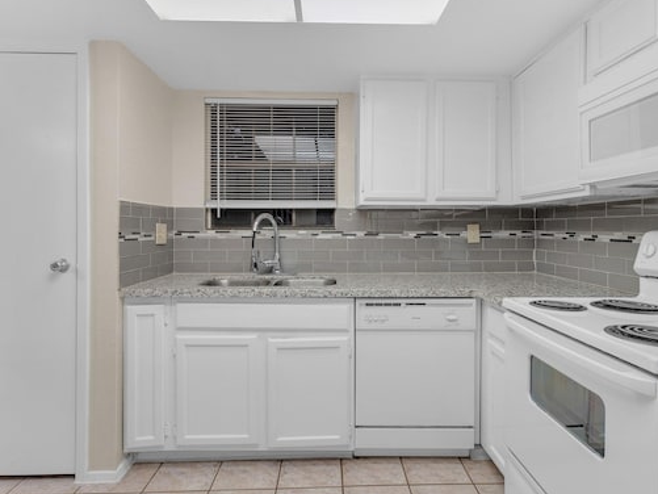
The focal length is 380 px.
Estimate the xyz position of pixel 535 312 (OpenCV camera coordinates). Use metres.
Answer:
(0.73, 0.23, 1.34)

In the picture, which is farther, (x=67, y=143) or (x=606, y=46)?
(x=67, y=143)

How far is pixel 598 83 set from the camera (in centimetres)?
142

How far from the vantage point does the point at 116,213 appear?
6.21 ft

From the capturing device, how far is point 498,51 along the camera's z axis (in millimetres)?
1941

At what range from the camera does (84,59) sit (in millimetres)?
1860

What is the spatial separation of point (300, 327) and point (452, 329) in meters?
0.78

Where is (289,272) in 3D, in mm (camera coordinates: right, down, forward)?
(-263, 172, 2584)

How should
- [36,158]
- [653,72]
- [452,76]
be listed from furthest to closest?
[452,76] → [36,158] → [653,72]

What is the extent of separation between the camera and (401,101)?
223cm

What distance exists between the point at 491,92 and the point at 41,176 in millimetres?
2467

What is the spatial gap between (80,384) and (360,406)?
1384 mm

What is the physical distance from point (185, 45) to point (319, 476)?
7.35 feet

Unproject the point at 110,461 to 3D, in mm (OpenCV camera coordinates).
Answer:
(-1060, 1046, 1899)

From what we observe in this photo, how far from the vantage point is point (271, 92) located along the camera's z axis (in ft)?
8.42

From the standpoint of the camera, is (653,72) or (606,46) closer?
(653,72)

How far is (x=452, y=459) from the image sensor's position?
2.01 m

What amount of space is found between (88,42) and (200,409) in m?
1.90

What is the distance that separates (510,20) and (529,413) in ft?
5.31

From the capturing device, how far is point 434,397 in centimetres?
197

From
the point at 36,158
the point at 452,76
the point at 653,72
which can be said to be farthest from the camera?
the point at 452,76

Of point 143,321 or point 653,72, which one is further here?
point 143,321

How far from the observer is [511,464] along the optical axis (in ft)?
5.01
